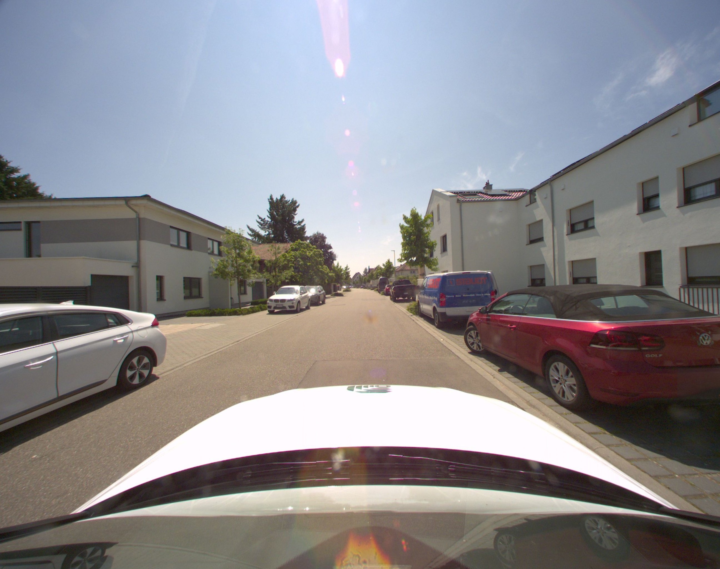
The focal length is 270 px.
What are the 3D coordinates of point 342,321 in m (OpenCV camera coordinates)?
(-0.94, 1.61, 11.25)

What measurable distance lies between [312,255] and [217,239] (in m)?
15.3

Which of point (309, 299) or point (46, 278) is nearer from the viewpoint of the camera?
point (46, 278)

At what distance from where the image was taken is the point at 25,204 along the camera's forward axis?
13.8m

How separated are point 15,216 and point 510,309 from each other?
78.1ft

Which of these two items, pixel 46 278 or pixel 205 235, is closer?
pixel 46 278

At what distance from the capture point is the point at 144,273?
14541 millimetres

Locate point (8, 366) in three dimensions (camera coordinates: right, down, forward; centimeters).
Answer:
(-376, 87, 284)

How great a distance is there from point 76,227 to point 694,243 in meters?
27.5

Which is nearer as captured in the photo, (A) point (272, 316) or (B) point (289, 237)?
(A) point (272, 316)

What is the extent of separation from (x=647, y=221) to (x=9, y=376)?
1746 centimetres

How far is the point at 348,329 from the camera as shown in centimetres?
927

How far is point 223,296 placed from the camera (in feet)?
66.9

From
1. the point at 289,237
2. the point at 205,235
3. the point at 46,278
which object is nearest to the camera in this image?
the point at 46,278

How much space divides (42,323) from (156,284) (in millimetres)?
14301

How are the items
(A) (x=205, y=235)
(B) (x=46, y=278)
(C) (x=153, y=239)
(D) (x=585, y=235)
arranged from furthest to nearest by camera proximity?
(A) (x=205, y=235), (C) (x=153, y=239), (D) (x=585, y=235), (B) (x=46, y=278)

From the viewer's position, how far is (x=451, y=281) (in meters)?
8.69

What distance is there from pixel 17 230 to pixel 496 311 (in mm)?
28071

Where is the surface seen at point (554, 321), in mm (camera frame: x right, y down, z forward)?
(2391, 484, 3399)

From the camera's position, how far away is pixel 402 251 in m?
14.4

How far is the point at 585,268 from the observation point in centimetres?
1423

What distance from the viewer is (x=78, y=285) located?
11739mm

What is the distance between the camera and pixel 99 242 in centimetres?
1452
